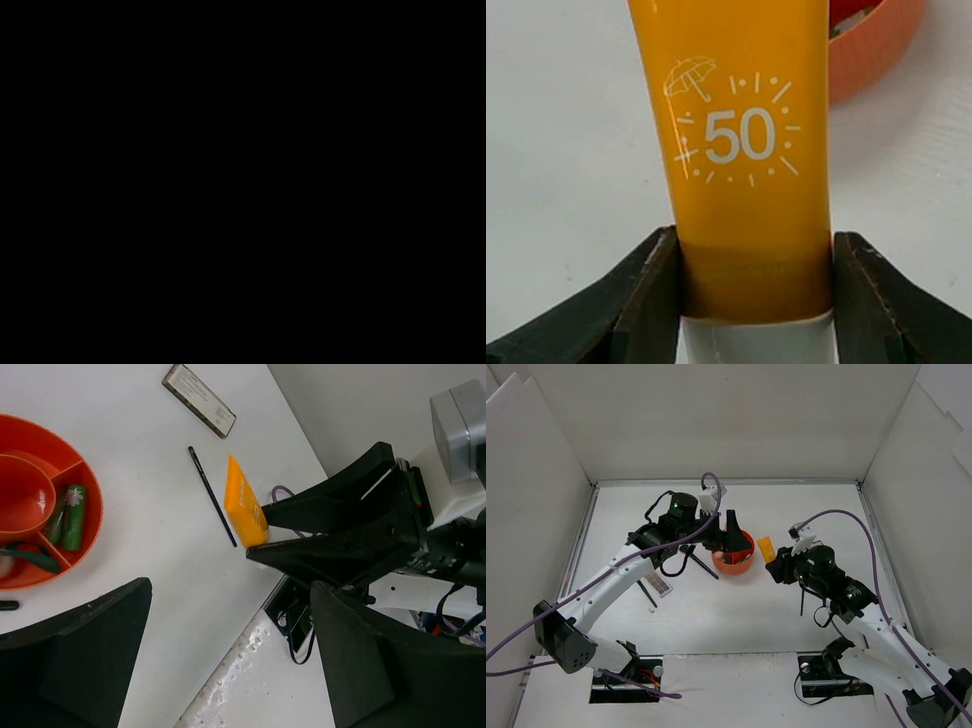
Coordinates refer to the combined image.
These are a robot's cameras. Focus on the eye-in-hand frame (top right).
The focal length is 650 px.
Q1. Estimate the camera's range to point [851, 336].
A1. 0.109 meters

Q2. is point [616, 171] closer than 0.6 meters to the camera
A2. yes

